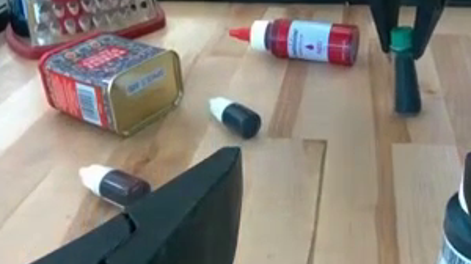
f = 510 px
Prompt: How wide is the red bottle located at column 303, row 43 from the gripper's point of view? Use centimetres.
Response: My estimate is 3.5 centimetres.

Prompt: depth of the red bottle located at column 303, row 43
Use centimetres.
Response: It's about 44.9 centimetres away.

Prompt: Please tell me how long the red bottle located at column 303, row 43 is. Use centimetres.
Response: around 12.3 centimetres

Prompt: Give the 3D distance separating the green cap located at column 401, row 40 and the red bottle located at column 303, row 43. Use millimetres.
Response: Approximately 115 millimetres.

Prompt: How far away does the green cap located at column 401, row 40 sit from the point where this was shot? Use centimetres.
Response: I'd estimate 35.7 centimetres.

